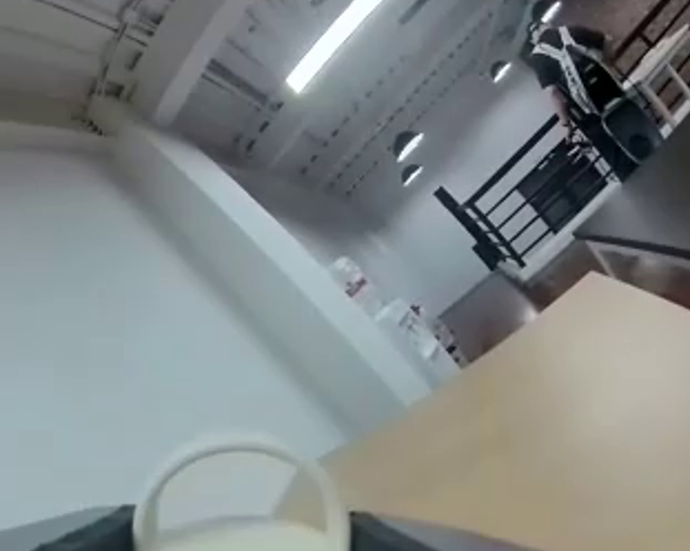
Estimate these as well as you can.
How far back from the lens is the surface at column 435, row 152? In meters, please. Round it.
5.76 meters
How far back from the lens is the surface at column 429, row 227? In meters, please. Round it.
5.75 meters
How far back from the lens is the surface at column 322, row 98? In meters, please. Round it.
3.52 meters
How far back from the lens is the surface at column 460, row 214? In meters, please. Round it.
4.19 meters
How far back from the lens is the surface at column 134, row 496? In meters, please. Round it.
0.53 meters
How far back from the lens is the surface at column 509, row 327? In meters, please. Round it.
2.93 meters
